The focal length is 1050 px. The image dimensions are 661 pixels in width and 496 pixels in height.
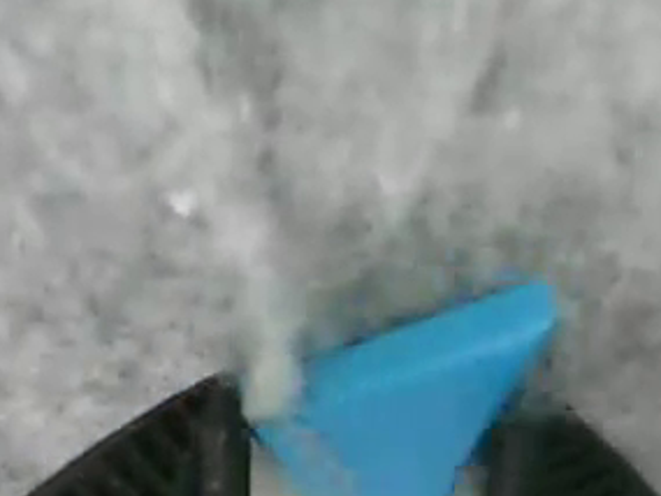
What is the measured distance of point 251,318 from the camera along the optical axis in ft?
0.386

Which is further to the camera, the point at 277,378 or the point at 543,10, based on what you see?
the point at 277,378

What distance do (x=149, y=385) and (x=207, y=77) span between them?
0.040 metres

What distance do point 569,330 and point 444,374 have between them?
1.4 centimetres

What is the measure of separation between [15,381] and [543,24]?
2.87 inches

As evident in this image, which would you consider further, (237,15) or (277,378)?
(277,378)

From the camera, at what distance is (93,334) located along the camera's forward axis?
120 millimetres

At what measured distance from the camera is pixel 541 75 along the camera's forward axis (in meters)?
0.101

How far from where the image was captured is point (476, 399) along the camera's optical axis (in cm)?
11.8

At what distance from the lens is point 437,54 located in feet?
0.329

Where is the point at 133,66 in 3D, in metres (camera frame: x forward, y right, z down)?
(0.103, -0.019, -0.018)

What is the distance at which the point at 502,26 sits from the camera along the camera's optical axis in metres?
0.099

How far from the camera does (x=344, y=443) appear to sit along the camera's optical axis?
0.123 metres

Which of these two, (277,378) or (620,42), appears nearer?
(620,42)

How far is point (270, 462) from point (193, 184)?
0.127 ft

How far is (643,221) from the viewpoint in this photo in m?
0.108

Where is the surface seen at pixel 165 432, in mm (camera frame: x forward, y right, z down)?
(119, -19, 21)

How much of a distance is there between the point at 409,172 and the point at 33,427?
0.187 ft

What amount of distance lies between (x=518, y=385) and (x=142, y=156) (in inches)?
1.92

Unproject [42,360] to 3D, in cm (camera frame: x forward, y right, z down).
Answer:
(12.3, -3.4, 1.3)

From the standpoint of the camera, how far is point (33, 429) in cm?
12.8
